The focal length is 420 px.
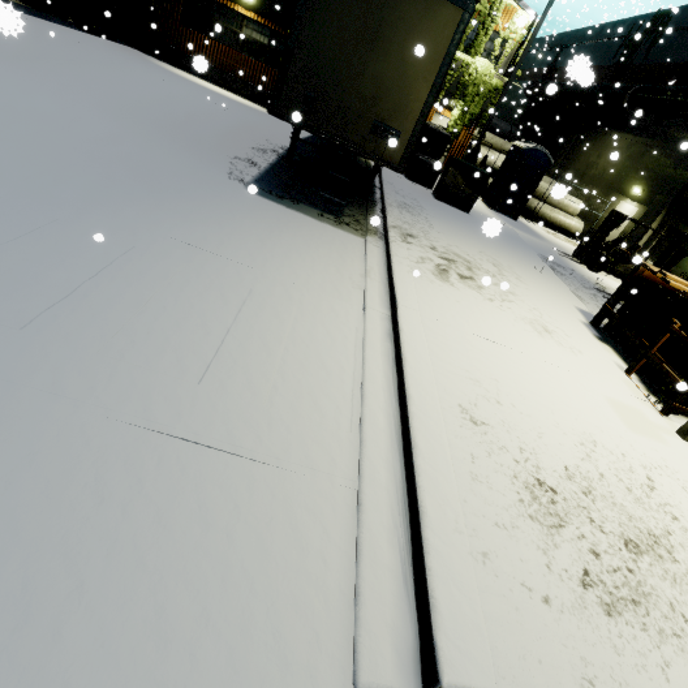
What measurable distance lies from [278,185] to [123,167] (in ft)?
10.4

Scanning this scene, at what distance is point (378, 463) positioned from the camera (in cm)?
358

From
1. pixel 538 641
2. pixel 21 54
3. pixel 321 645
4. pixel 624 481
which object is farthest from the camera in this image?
pixel 21 54

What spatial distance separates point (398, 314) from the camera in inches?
219

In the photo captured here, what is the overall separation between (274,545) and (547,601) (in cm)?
192

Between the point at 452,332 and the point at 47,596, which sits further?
the point at 452,332

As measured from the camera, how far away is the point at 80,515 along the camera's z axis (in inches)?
99.4

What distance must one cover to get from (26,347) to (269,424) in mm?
1910

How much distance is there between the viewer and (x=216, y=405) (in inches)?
139

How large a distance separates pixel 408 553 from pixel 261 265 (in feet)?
13.5

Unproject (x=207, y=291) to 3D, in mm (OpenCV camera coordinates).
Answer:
(-1530, -605, 4822)

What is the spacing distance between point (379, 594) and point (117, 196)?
583cm

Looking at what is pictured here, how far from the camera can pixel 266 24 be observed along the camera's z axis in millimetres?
18948

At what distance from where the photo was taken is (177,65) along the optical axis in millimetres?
21288

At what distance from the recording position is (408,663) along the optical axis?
2438 mm

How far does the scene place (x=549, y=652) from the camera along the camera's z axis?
2.58 metres

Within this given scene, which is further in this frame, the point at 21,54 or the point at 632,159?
the point at 632,159

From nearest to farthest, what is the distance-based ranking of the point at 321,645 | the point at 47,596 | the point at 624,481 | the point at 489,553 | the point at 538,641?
the point at 47,596 → the point at 321,645 → the point at 538,641 → the point at 489,553 → the point at 624,481

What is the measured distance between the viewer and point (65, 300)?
389cm

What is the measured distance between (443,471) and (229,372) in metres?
2.08

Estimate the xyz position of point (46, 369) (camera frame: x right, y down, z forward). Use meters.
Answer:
(-2.19, 0.18, 3.22)

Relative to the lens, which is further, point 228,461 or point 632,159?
point 632,159

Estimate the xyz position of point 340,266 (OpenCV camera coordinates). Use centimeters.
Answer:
(-3, -128, 683)
